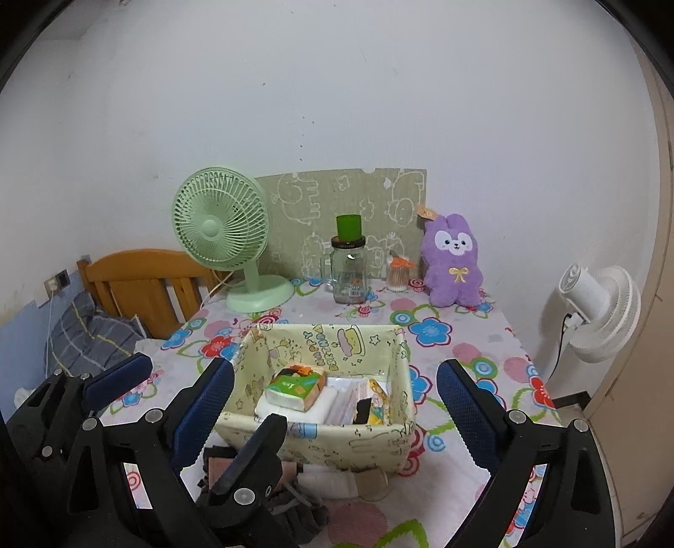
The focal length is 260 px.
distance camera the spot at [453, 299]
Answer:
Roughly 51.2 centimeters.
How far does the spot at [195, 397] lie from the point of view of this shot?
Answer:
It's about 7.7 centimeters away.
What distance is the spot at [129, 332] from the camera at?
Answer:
Somewhere near 77.1 centimeters.
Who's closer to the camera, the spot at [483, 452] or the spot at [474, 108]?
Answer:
The spot at [483, 452] is the nearer one.
